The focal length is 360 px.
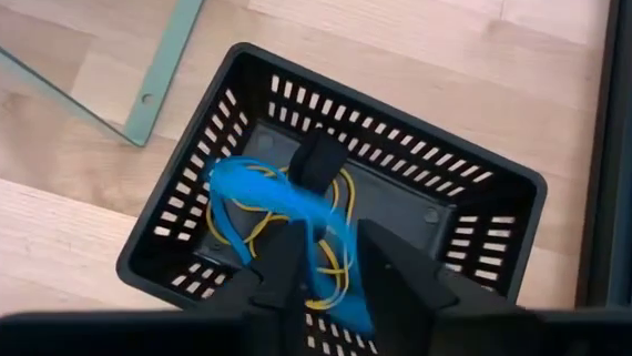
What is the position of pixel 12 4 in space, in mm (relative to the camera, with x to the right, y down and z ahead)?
(-181, -103, 205)

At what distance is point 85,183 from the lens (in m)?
0.193

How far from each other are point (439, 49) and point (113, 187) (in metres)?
0.214

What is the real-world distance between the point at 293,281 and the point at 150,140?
16.6cm

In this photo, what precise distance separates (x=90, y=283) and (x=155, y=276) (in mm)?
67

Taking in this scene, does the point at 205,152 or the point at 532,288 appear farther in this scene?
the point at 532,288

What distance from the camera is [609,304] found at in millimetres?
197

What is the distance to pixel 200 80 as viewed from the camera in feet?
0.691

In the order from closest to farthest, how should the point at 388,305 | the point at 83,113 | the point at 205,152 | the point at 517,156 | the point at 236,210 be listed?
the point at 388,305, the point at 83,113, the point at 205,152, the point at 236,210, the point at 517,156

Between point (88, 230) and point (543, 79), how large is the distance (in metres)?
0.291

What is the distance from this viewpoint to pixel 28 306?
0.179 meters

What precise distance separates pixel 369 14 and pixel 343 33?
2.3cm

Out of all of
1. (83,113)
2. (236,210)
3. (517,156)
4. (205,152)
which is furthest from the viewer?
(517,156)

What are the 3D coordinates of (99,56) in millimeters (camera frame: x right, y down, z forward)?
(-128, -72, 206)

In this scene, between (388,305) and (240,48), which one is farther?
(240,48)

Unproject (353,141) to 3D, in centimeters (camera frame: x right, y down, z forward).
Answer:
(2.0, -2.0, 19.4)

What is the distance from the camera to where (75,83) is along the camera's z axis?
20.2cm

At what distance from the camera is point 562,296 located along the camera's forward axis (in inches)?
8.38

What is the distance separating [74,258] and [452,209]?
0.208 metres

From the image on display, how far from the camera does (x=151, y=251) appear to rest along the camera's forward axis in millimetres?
150

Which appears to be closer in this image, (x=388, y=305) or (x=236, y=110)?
(x=388, y=305)

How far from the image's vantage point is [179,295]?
0.140m

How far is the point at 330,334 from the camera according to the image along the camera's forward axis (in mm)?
168
